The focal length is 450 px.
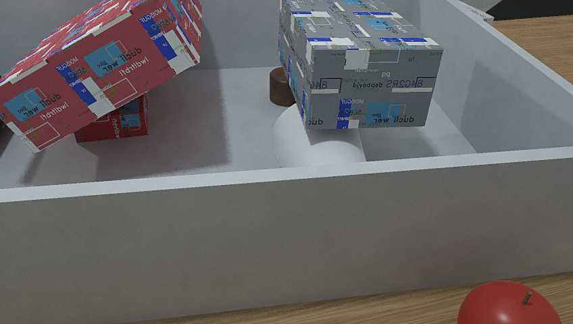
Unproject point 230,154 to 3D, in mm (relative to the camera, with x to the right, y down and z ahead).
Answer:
(-59, -8, 469)

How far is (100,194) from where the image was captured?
243 mm

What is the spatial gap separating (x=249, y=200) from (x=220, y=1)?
1.276 ft

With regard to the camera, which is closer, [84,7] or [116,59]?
[116,59]

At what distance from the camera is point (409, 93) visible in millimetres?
346

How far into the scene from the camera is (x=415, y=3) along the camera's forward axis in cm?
60.3

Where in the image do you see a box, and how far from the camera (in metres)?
(356, 64), 0.326 metres

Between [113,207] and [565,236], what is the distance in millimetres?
315

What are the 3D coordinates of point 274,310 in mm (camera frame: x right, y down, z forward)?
(-9, 108, 325)

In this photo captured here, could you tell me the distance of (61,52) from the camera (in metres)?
0.346

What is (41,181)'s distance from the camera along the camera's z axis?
42.7cm

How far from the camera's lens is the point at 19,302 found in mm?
285

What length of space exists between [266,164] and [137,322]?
0.199m

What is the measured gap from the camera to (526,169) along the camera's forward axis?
28.0 cm

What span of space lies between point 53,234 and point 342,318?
7.84 inches

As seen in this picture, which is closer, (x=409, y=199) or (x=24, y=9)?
(x=409, y=199)

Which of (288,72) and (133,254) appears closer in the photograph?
(133,254)

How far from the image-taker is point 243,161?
46.0cm
